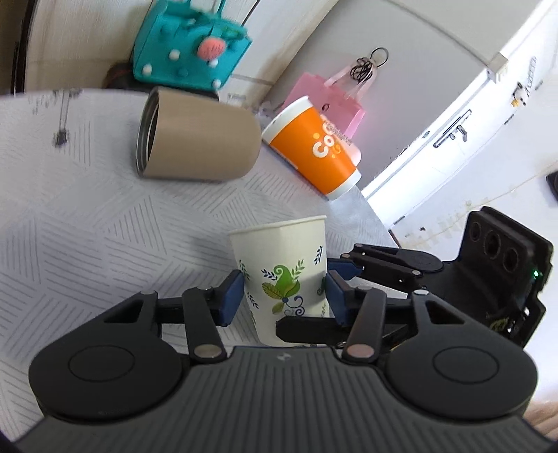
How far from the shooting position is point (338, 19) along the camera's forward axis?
2.876ft

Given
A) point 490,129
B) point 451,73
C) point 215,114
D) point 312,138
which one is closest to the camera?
point 215,114

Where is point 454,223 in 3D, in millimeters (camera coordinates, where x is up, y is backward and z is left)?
(-53, -1516, -1194)

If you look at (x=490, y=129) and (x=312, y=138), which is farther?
(x=490, y=129)

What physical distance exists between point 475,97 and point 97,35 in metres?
1.238

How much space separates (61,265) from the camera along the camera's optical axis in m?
0.123

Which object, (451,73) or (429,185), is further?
(429,185)

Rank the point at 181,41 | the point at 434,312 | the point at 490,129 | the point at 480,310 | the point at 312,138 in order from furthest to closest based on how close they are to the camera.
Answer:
the point at 490,129 > the point at 181,41 > the point at 312,138 > the point at 480,310 > the point at 434,312

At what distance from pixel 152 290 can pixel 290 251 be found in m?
0.099

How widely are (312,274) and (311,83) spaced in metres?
0.946

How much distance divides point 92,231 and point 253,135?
16.1 centimetres

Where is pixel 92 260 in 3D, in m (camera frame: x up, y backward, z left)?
(-0.030, -0.141, 0.128)

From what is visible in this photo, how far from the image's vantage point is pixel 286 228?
0.149 metres

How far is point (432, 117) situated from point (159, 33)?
83.8 cm

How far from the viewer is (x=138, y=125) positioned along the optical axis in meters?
0.234

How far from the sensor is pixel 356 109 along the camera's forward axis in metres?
0.811

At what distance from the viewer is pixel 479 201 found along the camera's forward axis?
1.377 m

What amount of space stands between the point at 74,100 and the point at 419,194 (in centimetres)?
161.8

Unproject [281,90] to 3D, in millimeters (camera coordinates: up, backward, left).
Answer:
(585, -1121, -2)

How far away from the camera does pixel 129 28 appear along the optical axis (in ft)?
1.660

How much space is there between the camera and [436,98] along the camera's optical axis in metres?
0.692

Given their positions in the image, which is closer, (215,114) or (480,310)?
(480,310)

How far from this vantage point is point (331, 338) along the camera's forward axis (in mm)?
139
